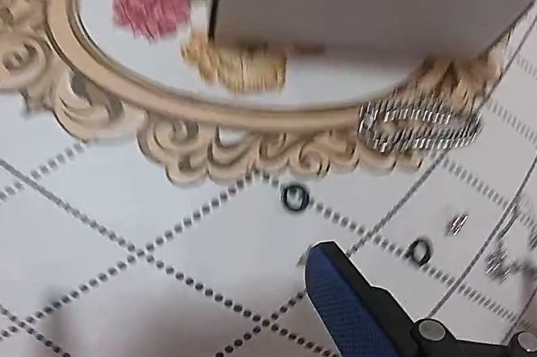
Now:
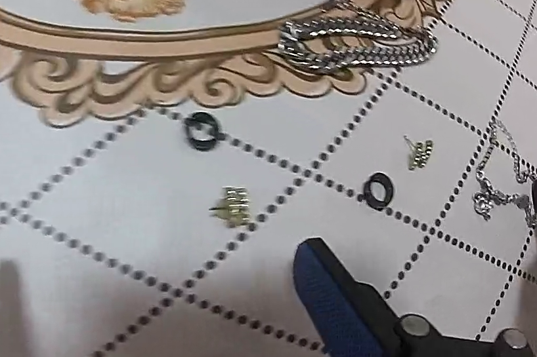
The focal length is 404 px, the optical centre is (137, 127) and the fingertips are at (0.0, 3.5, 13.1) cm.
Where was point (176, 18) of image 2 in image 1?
[278, 93]
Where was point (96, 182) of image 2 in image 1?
[211, 234]
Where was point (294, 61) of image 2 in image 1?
[370, 140]
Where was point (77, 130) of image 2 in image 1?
[196, 188]
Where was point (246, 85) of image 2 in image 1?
[331, 158]
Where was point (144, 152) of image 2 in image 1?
[250, 212]
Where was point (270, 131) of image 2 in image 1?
[345, 199]
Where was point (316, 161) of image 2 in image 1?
[377, 225]
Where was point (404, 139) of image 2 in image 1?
[446, 209]
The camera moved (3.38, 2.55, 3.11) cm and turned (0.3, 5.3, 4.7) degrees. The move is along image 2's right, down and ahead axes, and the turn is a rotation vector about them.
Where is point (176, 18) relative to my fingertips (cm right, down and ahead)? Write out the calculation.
Same point in image 1: (278, 93)
Lens distortion: small
Corrected for the turn = (278, 93) rotated by (-0.3, -5.3, -4.7) degrees = (234, 86)
Parallax in y = 86 − 18 = 68 px
Pixels from centre = 86 − 127 = -41 px
Depth = (focal length × move down − pixels from centre × move ahead) / parallax = (404 × 2.55 − (-41) × 3.11) / 68 = (1030.2 − (-127.51)) / 68 = 1157.71 / 68 = 17.0 cm
Right of the camera = (x − centre x) × depth / focal length = (176 − 137) × 17.0 / 404 = 1.6 cm
Down from the camera = (y − centre y) × depth / focal length = (18 − 127) × 17.0 / 404 = -4.6 cm
From the fingertips = (right, down, depth) − fingertips = (1.6, -4.6, 17.0) − (0.0, 3.5, 13.1) = (1.6, -8.1, 3.9) cm
If I closed now, would that point be between the fingertips? no
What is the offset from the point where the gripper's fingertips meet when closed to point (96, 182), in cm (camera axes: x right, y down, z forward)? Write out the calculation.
Same point in image 1: (211, 234)
Lens distortion: small
Corrected for the turn = (211, 234) rotated by (-0.3, -5.3, -4.7) degrees = (181, 230)
Parallax in x = 181 − 96 = 85 px
Pixels from centre = 181 − 137 = 44 px
Depth = (focal length × move right − pixels from centre × move ahead) / parallax = (404 × 3.38 − 44 × 3.11) / 85 = (1365.52 − 136.84) / 85 = 1228.68 / 85 = 14.5 cm
Right of the camera = (x − centre x) × depth / focal length = (96 − 137) × 14.5 / 404 = -1.5 cm
Down from the camera = (y − centre y) × depth / focal length = (182 − 127) × 14.5 / 404 = 2.0 cm
From the fingertips = (right, down, depth) − fingertips = (-1.5, 2.0, 14.5) − (0.0, 3.5, 13.1) = (-1.5, -1.5, 1.4) cm
If I closed now, would that point be between the fingertips? no
